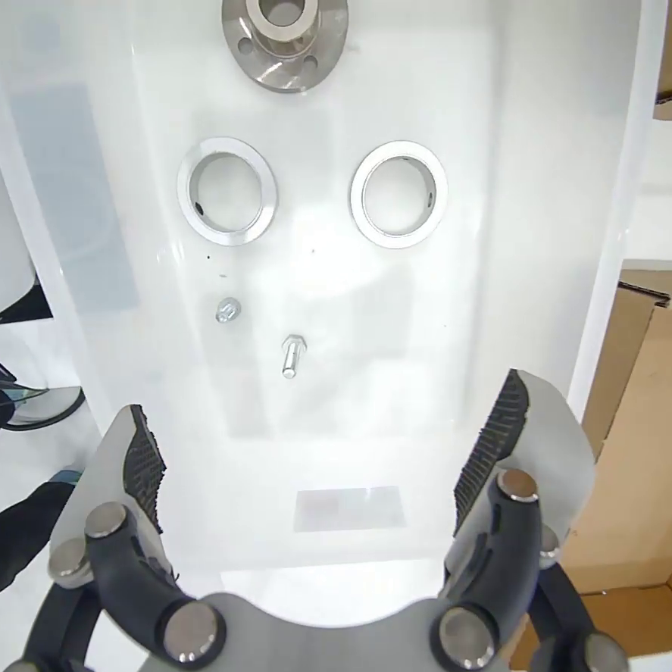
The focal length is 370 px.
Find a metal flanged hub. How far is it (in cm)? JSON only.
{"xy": [288, 45], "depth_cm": 14.7}
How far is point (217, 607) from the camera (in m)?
0.061
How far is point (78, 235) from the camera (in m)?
0.138
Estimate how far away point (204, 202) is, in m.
0.190
